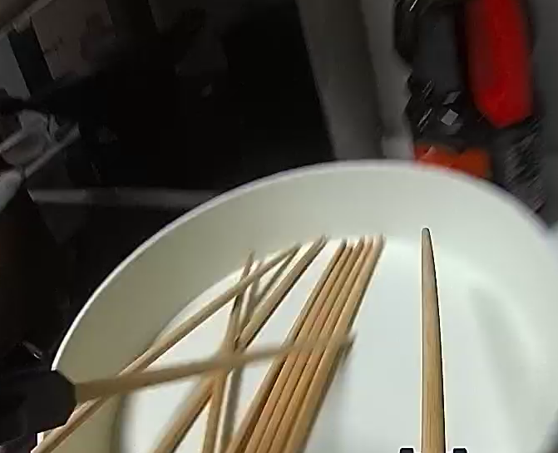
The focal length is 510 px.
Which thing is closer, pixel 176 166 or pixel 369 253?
pixel 369 253

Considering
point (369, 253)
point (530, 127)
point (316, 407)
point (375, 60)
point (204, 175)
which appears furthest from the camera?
point (204, 175)

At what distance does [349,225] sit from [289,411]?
15.1 cm

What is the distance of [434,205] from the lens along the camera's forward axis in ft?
1.04

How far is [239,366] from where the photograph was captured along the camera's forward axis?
11.80 inches

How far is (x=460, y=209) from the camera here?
30.1 centimetres

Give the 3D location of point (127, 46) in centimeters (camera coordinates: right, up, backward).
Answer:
(-17.1, 19.7, -51.3)

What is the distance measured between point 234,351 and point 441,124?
0.20 meters

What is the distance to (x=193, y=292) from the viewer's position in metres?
0.38

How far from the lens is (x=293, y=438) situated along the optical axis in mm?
249

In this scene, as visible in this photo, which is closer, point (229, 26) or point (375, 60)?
point (229, 26)

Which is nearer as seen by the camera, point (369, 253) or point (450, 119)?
point (450, 119)

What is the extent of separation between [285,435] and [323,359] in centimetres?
5.4

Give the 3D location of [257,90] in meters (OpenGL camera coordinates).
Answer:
(-0.024, 0.118, -0.438)

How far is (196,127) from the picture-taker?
0.51m

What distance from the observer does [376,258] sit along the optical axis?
0.34 meters

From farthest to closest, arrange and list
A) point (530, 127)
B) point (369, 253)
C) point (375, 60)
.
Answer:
1. point (375, 60)
2. point (369, 253)
3. point (530, 127)

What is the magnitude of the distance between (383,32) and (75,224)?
18.71 inches

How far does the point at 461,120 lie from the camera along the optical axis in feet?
1.03

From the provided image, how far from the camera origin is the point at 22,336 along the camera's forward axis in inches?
14.38

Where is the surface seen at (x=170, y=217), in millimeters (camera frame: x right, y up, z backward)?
(-125, 14, -578)

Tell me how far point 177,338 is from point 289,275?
8.9 centimetres

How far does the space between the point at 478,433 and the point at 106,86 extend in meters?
0.55
